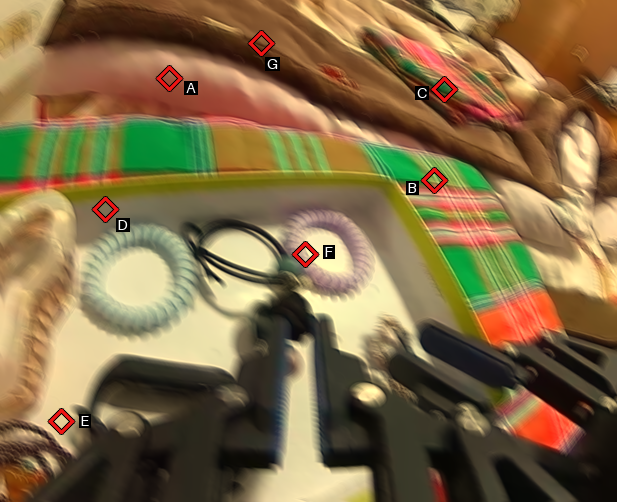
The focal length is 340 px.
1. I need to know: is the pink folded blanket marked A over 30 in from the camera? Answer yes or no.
no
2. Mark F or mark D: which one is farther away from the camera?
mark F
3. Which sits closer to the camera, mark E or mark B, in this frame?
mark E
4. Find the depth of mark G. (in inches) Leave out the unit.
12.8
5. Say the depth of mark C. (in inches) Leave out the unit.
20.1
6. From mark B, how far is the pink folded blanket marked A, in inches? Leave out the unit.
10.7
